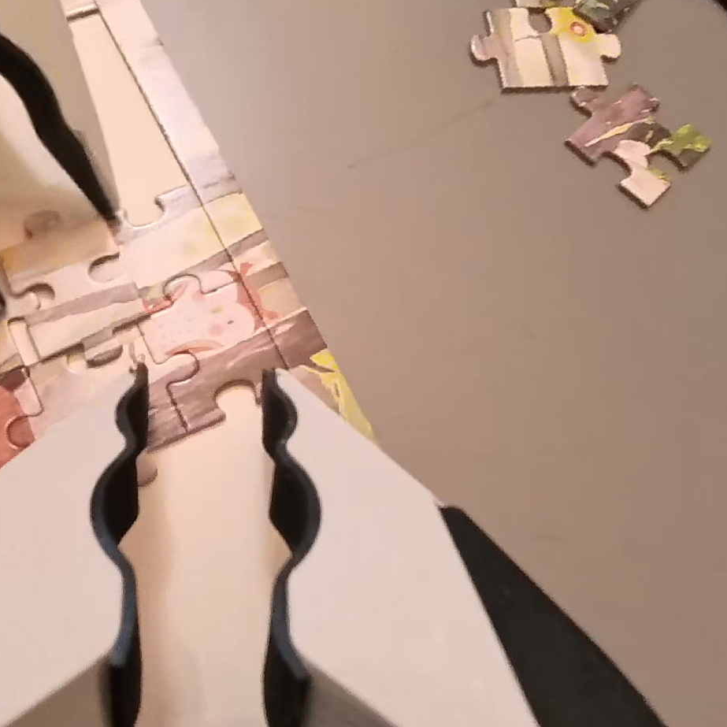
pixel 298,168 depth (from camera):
19.5 cm.
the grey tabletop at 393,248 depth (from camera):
19.3 cm.
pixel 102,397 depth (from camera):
11.1 cm.
